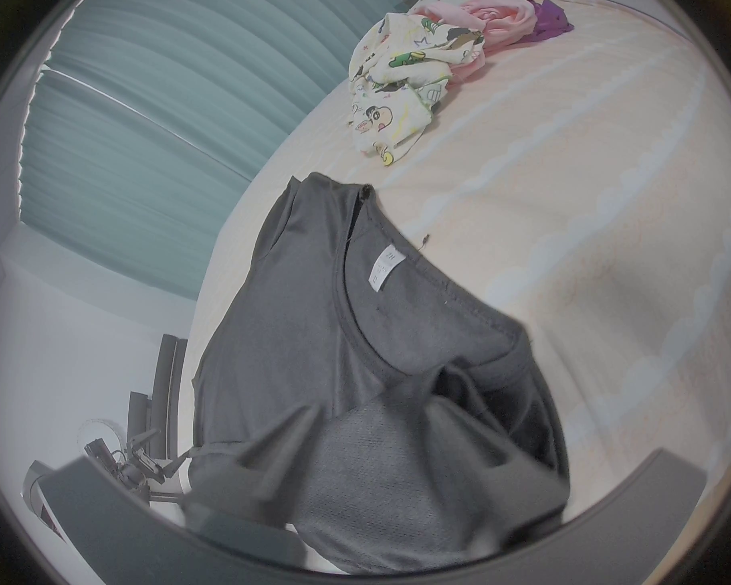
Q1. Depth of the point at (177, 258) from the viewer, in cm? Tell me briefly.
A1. The estimated depth of the point at (177, 258) from the camera is 161.9 centimeters.

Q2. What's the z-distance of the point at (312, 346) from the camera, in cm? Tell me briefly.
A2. From where the picture was taken, the point at (312, 346) is about 17.2 centimeters away.

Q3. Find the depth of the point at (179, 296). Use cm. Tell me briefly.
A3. From the lens, the point at (179, 296) is about 194.3 centimeters away.

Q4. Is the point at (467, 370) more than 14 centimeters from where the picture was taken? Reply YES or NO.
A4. NO.

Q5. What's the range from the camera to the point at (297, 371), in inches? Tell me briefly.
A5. From where the picture was taken, the point at (297, 371) is about 6.9 inches away.

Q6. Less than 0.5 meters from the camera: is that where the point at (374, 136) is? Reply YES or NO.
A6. YES.

